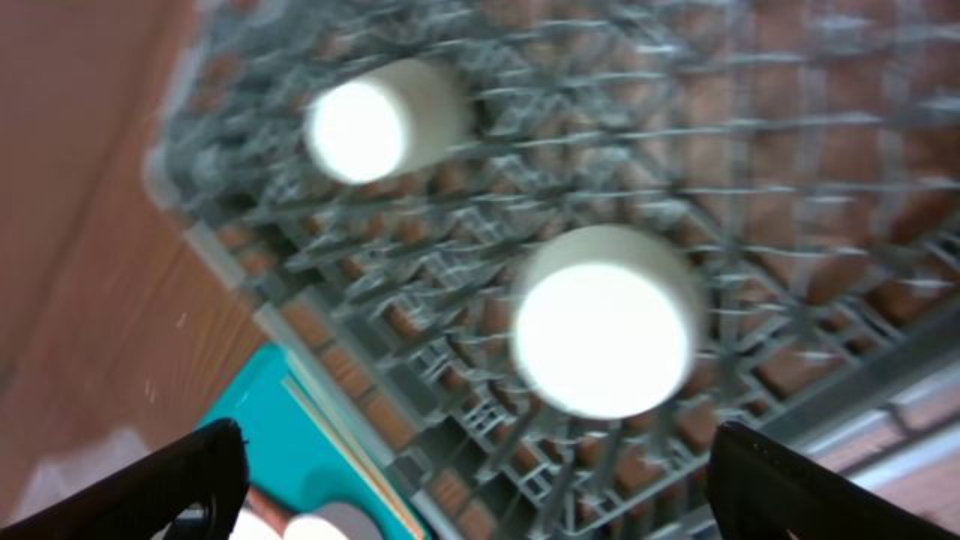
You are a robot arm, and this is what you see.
Is the small white bowl located at [608, 312] leftward or rightward of the gripper? -> Looks like right.
Along the line the hand is pointing, how far ahead of the fingertips does the small white bowl located at [608, 312] lie (centimeters)? A rough figure will do. -> Roughly 15cm ahead of the tips.
